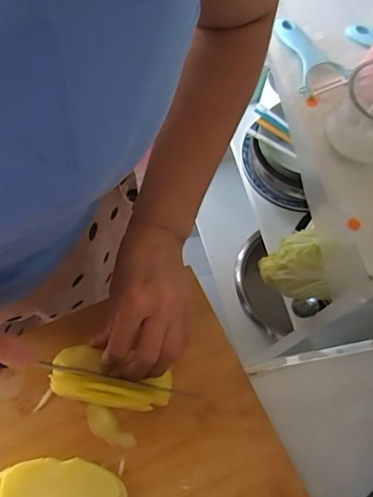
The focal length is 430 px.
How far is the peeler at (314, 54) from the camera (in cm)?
52.8
